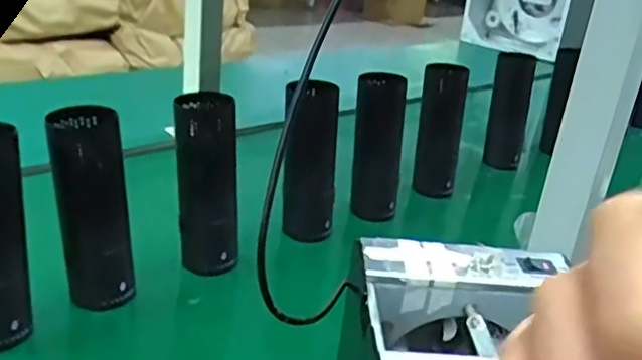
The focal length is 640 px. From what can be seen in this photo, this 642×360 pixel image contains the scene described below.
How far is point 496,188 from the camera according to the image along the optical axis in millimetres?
969

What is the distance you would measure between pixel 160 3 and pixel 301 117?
1618 millimetres

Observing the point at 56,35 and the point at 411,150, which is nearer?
the point at 411,150

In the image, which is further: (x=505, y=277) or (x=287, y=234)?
(x=287, y=234)

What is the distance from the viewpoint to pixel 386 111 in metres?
0.74

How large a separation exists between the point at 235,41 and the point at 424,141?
1.56 m

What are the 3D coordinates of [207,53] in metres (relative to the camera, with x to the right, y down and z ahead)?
(-0.158, -0.176, 0.896)

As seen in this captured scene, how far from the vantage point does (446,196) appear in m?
0.86

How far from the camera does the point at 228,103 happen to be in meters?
0.59

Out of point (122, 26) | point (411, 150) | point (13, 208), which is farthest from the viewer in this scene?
point (122, 26)

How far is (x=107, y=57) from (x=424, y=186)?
4.651ft

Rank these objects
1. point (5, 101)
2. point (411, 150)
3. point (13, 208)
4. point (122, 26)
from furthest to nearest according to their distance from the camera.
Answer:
point (122, 26) → point (5, 101) → point (411, 150) → point (13, 208)

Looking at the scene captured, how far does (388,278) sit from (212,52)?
622 mm

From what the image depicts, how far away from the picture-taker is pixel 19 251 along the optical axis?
0.49 meters

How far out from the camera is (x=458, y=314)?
1.181 ft

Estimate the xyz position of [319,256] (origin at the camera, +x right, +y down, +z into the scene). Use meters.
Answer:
(-0.002, 0.085, 0.709)

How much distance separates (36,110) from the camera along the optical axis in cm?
104.3

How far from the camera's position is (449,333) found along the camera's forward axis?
0.37 meters

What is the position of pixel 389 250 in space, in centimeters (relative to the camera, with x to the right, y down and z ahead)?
(4.0, 4.1, 36.9)

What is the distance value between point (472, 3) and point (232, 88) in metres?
0.88

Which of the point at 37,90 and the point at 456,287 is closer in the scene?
the point at 456,287

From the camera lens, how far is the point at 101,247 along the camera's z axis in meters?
0.53

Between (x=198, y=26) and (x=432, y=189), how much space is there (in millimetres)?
389
